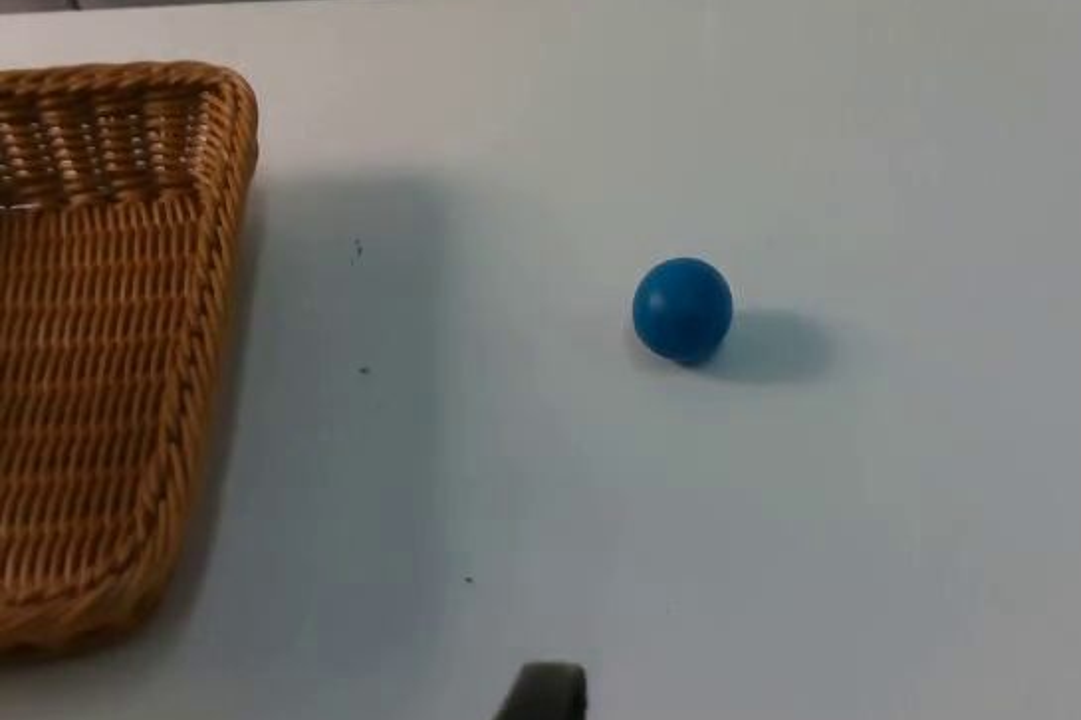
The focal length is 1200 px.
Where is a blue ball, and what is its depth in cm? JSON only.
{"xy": [681, 312], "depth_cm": 50.2}
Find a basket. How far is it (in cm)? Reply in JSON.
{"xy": [125, 159], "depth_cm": 57.1}
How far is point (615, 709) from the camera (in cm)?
42.3
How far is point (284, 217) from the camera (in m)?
0.597
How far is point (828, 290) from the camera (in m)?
0.556
